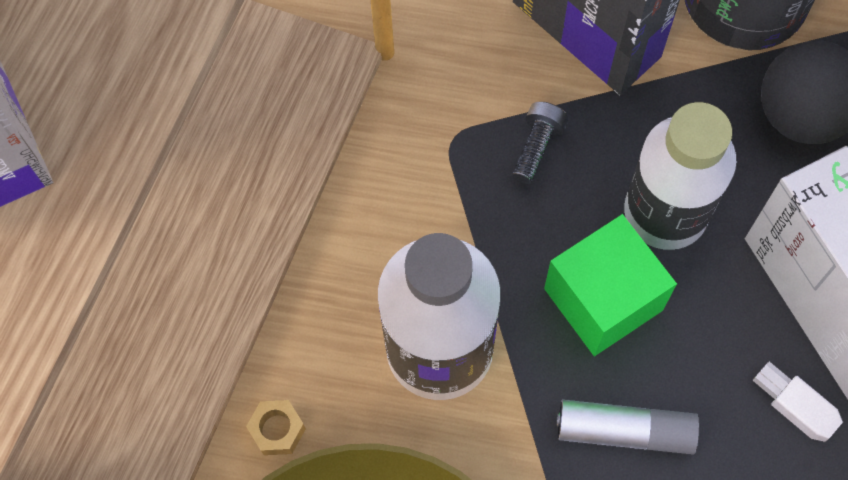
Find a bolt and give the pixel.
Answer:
(538, 139)

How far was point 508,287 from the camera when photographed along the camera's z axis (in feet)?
2.369

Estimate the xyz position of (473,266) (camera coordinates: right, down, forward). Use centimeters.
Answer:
(2.3, 1.2, 60.7)

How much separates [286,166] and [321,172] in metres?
0.020

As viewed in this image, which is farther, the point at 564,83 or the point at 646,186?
the point at 564,83

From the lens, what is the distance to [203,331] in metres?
0.708

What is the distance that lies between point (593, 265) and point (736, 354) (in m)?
0.098

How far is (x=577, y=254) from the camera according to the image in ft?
2.229

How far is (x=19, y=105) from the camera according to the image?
18.95 inches

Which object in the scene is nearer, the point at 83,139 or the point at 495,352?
the point at 83,139

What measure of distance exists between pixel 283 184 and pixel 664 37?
22.8 cm

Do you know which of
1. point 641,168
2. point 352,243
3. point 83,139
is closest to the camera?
point 83,139

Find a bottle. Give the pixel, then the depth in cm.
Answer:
[439,316], 59.9 cm

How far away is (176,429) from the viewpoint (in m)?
0.690

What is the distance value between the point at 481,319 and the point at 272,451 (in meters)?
0.147

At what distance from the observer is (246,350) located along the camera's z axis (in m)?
0.704

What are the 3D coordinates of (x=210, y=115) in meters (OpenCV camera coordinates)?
(-0.121, -0.071, 0.752)

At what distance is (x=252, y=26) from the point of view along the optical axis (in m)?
0.771

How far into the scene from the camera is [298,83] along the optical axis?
0.758 m
